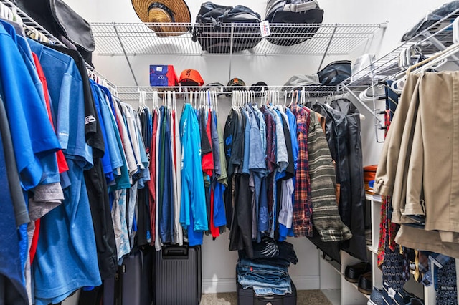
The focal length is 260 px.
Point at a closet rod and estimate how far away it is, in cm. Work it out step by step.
Location: (233, 87)
Edges: (117, 87), (341, 89)
Span in the image = sqrt((341 - 117)**2 + (89 - 87)**2) = 224 px
Actual span ~ 143.8 cm
Depth = focal length * actual span / span in the image = 260 * 143.8 / 224 = 166.9 cm
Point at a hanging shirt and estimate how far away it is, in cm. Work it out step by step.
Location: (191, 178)
Edges: (187, 104), (196, 244)
Span in the image = sqrt((196 - 187)**2 + (244 - 104)**2) = 140 px
Actual span ~ 72.4 cm
Depth = focal length * actual span / span in the image = 260 * 72.4 / 140 = 134.5 cm
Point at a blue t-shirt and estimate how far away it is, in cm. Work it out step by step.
Location: (74, 212)
Edges: (65, 55), (67, 296)
Span in the image = sqrt((67 - 65)**2 + (296 - 55)**2) = 241 px
Actual span ~ 77.3 cm
Depth = focal length * actual span / span in the image = 260 * 77.3 / 241 = 83.4 cm
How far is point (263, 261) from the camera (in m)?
1.494
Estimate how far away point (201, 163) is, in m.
1.321
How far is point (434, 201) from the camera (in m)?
0.808
